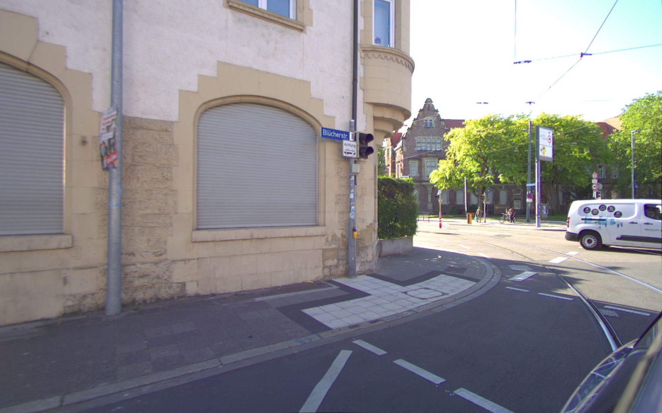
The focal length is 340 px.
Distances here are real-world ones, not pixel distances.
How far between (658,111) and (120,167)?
186ft

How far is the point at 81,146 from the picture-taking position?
4953 millimetres

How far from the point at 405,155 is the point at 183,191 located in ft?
192

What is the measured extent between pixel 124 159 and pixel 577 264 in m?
10.7

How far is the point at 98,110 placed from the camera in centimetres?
506

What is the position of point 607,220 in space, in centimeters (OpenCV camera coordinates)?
(993, 62, 1212)

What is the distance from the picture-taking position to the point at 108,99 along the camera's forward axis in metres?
5.08

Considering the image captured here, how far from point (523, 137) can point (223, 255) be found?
145 ft

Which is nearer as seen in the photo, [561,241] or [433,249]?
[433,249]

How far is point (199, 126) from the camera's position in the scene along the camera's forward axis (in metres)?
6.02

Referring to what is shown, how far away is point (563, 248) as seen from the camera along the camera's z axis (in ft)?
41.8

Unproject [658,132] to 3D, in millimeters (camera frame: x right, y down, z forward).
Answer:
(39478, -8062, 40780)

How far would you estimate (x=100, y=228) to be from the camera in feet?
16.7

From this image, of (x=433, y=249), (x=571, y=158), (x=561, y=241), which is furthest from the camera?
(x=571, y=158)

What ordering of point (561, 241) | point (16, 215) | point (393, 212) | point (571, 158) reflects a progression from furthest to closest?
point (571, 158) > point (561, 241) > point (393, 212) > point (16, 215)

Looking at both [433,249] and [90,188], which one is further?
[433,249]

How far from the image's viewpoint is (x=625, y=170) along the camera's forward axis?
53.1 meters

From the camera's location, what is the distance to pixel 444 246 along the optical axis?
13.8m

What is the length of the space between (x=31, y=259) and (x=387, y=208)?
826 centimetres

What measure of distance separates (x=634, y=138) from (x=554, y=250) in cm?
4391

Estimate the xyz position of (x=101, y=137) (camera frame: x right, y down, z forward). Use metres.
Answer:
(-3.33, -0.92, 5.06)

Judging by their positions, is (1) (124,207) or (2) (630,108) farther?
(2) (630,108)

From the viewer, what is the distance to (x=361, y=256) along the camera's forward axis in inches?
303
